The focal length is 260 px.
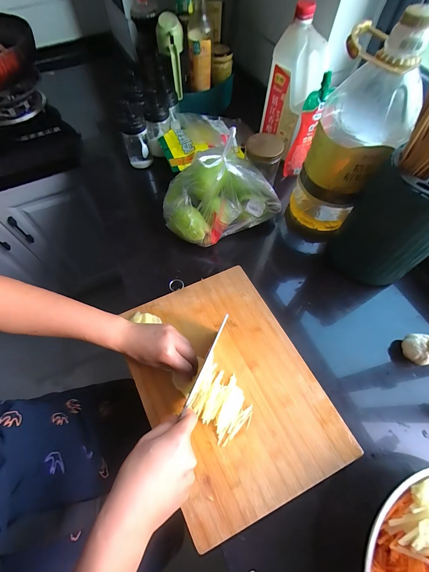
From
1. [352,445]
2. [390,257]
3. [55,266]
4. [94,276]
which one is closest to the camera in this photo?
[352,445]

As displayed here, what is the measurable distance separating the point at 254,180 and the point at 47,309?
0.429 m

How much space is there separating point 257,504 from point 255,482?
1.01 inches

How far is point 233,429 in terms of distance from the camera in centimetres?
38.1

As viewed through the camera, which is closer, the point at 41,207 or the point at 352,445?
the point at 352,445

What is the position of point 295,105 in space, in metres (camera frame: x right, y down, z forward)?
(0.186, -0.415, 0.631)

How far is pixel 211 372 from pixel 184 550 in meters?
1.812

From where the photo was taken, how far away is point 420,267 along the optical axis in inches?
21.72

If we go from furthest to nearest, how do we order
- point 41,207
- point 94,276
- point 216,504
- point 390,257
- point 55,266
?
point 94,276, point 55,266, point 41,207, point 390,257, point 216,504

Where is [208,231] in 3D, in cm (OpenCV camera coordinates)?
(-1.4, -10.9, 53.2)

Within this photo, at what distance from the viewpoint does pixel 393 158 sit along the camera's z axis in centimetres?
41.5

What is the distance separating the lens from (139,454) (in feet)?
0.838

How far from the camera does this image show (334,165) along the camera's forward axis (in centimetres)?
49.9

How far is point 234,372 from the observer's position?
0.425 meters

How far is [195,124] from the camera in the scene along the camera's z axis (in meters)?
0.662

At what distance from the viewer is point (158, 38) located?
0.690 metres

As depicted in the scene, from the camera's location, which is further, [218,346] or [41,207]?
[41,207]

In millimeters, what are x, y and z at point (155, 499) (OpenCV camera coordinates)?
(-58, 209, 233)

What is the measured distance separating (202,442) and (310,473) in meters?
0.162

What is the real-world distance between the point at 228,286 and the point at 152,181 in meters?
0.375

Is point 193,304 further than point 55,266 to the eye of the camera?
No

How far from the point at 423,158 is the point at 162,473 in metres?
0.517

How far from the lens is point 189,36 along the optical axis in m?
0.685
